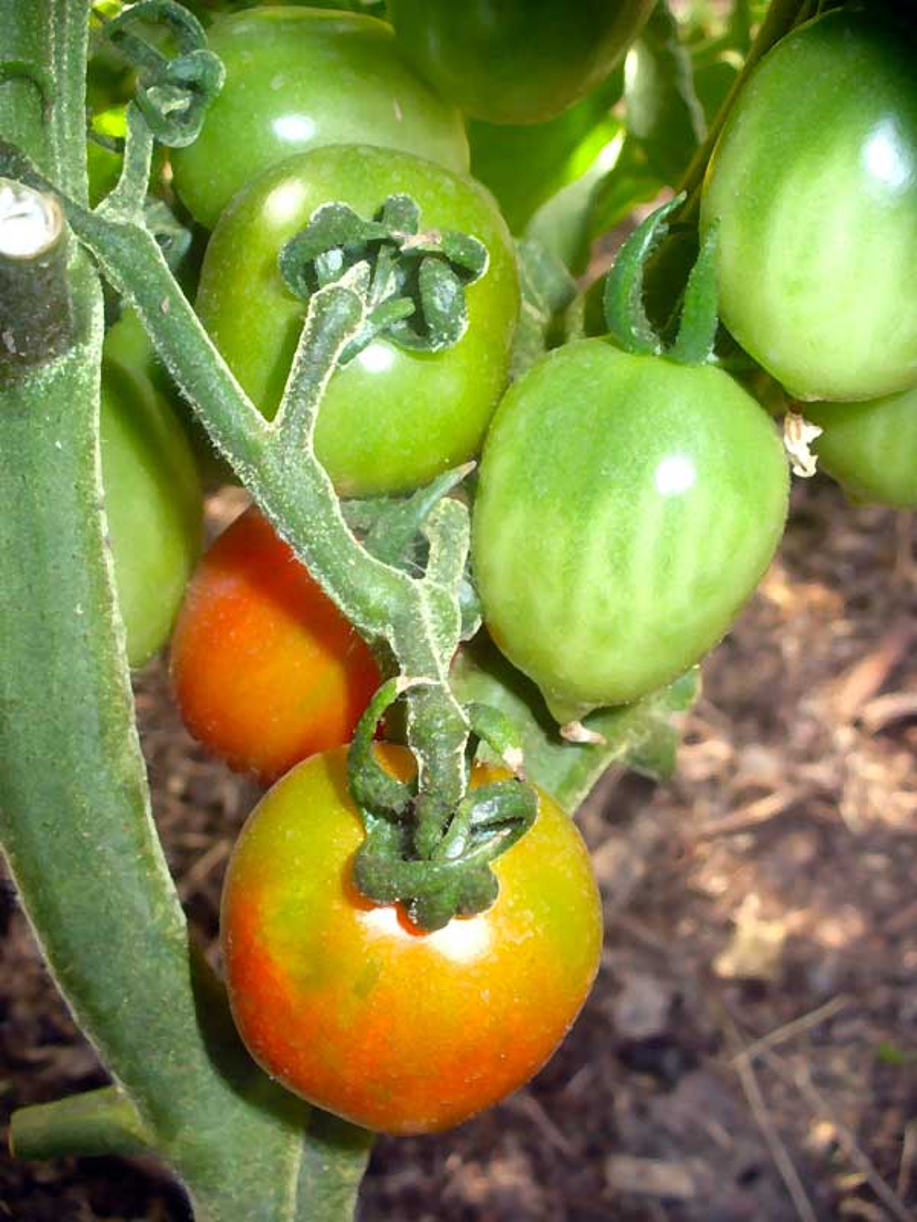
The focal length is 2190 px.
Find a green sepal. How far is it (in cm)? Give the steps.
Pixel: (395, 272)
Opposite edges: (294, 237), (463, 300)
Apparent size = √((463 - 294)² + (300 - 237)²) = 180 px
Actual size ≈ 1.9 cm
Depth = focal length × actual size / apparent size = 2190 × 1.9 / 180 = 23.1 cm
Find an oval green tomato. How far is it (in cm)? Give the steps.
Pixel: (622, 520)
Opposite edges: (558, 718), (668, 361)
Apparent size = √((668 - 558)² + (718 - 361)²) = 374 px
Actual size ≈ 3.9 cm
Depth = focal length × actual size / apparent size = 2190 × 3.9 / 374 = 22.8 cm
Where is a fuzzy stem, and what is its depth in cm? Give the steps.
Pixel: (80, 1128)
Opposite edges: (9, 1132), (142, 1123)
Apparent size = √((142 - 9)² + (1132 - 1123)²) = 133 px
Actual size ≈ 1.6 cm
Depth = focal length × actual size / apparent size = 2190 × 1.6 / 133 = 26.3 cm
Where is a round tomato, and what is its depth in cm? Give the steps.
Pixel: (393, 973)
Opposite edges: (222, 915), (580, 1007)
Apparent size = √((580 - 222)² + (1007 - 915)²) = 370 px
Actual size ≈ 3.9 cm
Depth = focal length × actual size / apparent size = 2190 × 3.9 / 370 = 23.1 cm
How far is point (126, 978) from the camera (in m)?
0.246
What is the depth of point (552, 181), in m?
0.309
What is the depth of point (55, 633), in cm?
22.4
